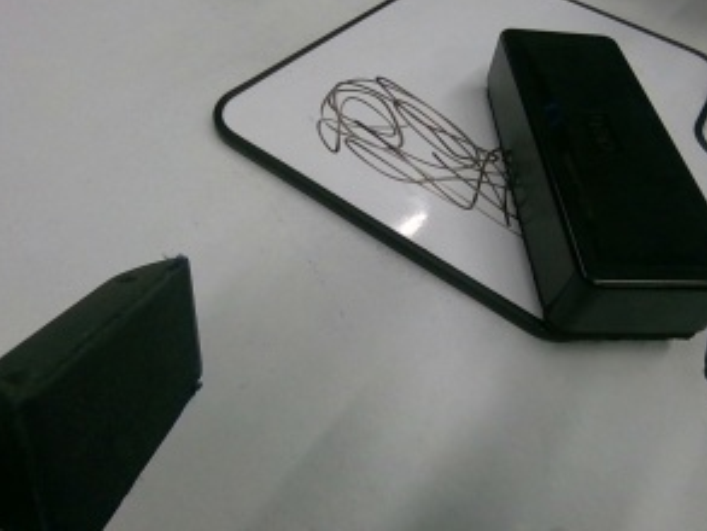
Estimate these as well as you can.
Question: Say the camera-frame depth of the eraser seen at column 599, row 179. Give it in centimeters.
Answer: Approximately 15.6 cm.

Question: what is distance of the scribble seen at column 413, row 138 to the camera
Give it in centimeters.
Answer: Close to 20.5 cm.

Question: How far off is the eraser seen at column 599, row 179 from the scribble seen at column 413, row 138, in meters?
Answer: About 0.076 m.

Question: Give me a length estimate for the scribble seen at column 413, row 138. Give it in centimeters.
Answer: It's about 8.1 cm long.

